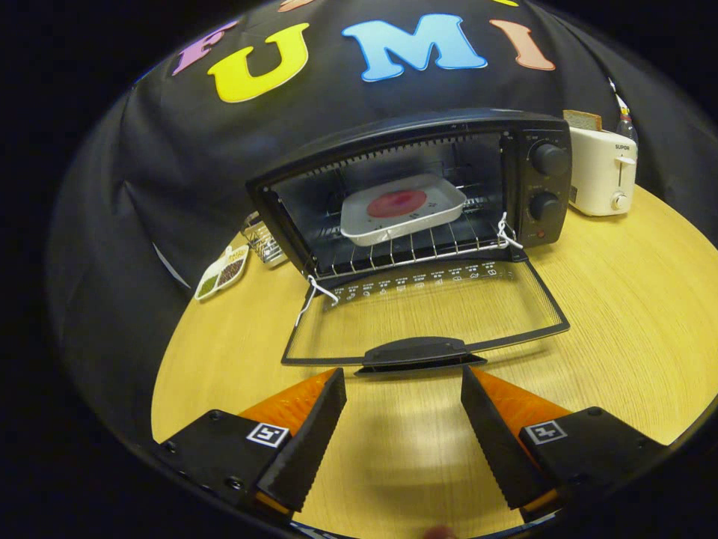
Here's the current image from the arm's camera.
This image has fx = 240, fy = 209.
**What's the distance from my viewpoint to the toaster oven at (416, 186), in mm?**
roughly 309 millimeters

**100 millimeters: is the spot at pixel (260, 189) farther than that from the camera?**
yes

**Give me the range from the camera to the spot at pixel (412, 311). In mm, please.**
roughly 243 millimeters

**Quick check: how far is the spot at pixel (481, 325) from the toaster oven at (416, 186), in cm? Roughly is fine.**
roughly 23 centimeters

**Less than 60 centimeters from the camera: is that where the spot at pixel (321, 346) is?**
yes

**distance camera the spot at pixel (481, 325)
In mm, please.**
roughly 201 millimeters

